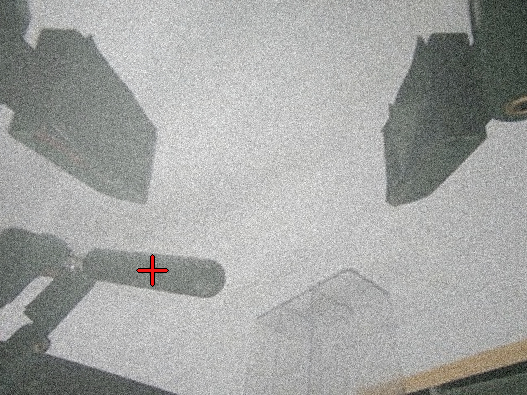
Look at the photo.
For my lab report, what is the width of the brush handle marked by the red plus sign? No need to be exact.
15 mm.
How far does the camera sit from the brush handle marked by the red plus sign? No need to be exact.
160 mm.
